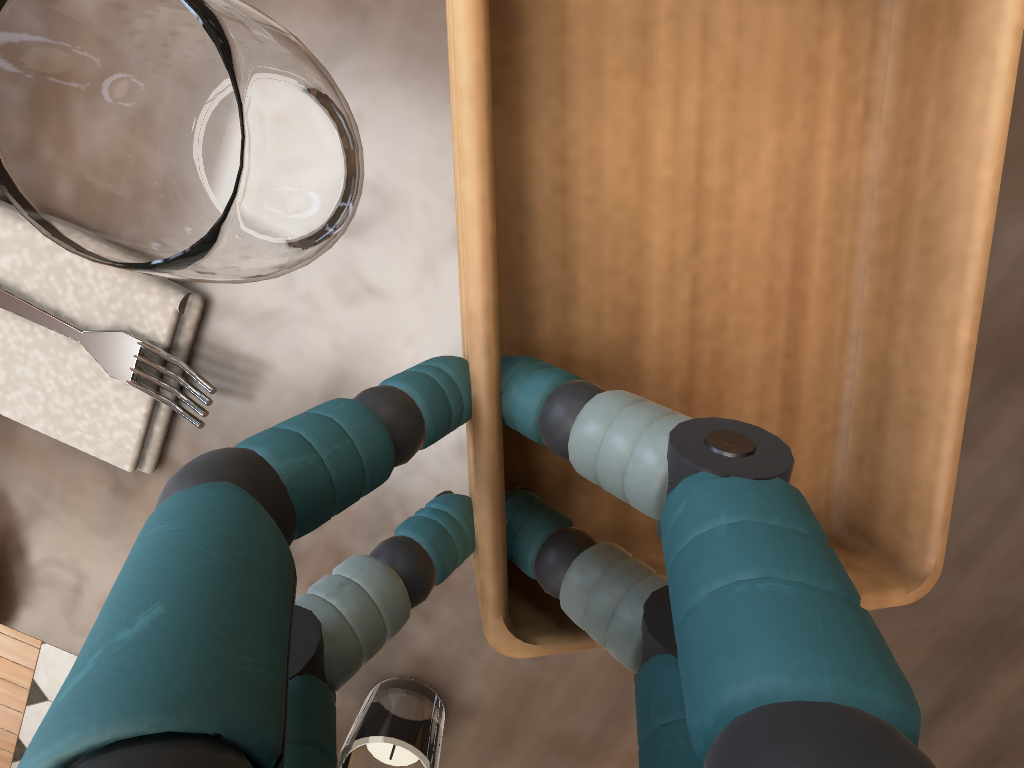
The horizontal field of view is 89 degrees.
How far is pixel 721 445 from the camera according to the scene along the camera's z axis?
77mm

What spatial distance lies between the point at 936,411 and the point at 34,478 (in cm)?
38.8

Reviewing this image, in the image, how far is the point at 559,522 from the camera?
0.395 feet

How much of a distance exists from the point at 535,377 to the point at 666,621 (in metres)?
0.051

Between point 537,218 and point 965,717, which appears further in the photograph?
point 965,717

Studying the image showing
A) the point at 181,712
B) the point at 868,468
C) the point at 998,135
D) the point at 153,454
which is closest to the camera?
the point at 181,712

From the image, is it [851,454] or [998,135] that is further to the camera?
[851,454]

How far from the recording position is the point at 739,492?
6.6 centimetres

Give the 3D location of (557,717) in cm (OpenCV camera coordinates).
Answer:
(2.6, 18.9, 29.4)

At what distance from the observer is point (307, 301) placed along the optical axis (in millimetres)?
237

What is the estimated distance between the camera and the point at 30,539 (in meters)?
0.285

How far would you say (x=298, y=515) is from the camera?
0.254 feet

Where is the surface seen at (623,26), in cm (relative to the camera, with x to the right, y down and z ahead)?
(2.6, -8.5, 12.3)

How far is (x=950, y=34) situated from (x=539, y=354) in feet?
0.392

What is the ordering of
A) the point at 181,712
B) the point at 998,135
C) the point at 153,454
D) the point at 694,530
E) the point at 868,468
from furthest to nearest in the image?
the point at 153,454
the point at 868,468
the point at 998,135
the point at 694,530
the point at 181,712

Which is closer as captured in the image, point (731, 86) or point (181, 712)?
point (181, 712)

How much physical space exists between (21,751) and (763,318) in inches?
84.39

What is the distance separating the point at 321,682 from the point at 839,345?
0.153 meters

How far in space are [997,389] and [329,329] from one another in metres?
0.299

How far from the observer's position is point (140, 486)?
0.887 ft

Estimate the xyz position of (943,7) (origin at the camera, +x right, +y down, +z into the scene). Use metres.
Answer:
(0.100, -0.087, 0.120)

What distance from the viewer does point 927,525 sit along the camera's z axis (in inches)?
5.17

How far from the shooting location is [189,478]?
0.071 meters
